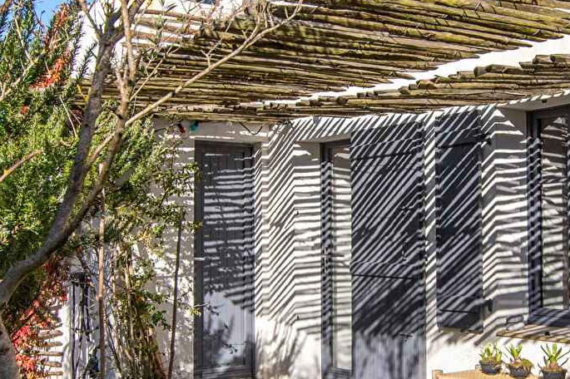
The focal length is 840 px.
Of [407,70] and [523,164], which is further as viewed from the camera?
[523,164]

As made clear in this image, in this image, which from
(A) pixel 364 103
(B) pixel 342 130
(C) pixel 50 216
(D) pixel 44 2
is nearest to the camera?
(D) pixel 44 2

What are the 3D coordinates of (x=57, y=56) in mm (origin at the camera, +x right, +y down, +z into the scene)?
(-977, -576, 3822)

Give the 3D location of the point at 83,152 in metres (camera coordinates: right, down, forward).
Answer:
(-0.53, -0.10, 2.32)

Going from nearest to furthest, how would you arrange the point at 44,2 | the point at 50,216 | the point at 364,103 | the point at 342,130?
1. the point at 44,2
2. the point at 50,216
3. the point at 364,103
4. the point at 342,130

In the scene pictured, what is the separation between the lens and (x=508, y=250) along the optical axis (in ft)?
19.4

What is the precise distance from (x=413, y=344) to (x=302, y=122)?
8.19 feet

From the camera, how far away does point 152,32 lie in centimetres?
599

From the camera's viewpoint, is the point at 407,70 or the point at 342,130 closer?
the point at 407,70

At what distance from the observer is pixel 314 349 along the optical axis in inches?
312

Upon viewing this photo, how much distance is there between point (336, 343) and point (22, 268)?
19.0 ft

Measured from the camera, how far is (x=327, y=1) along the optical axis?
3.01 metres

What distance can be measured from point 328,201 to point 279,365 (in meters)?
1.67

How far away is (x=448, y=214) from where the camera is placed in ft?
20.2

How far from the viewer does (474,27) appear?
3649 millimetres

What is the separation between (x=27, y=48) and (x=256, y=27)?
5.64ft

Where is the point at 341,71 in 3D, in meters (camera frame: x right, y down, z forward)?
(0.32, -0.65, 4.66)

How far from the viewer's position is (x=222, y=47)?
12.3ft

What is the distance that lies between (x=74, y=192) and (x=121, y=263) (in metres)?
4.80

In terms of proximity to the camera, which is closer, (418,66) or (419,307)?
(418,66)

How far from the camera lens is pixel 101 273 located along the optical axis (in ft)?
11.6

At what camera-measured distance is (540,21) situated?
355 cm

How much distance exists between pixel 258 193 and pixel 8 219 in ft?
15.4
